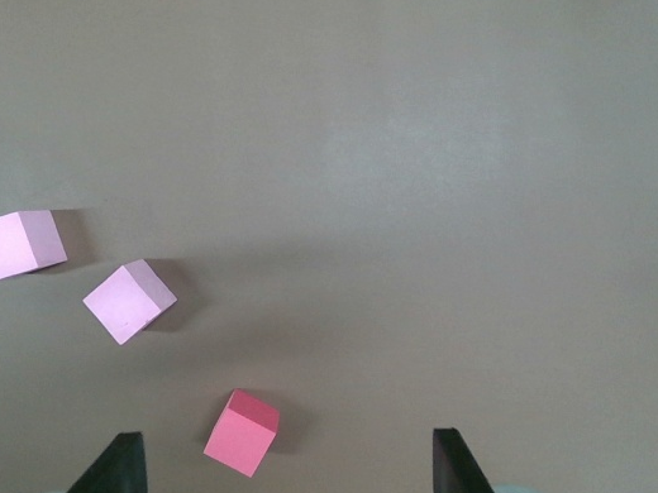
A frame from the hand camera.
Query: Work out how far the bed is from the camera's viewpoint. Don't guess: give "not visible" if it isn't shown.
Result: not visible
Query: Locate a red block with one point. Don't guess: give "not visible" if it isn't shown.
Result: (241, 434)
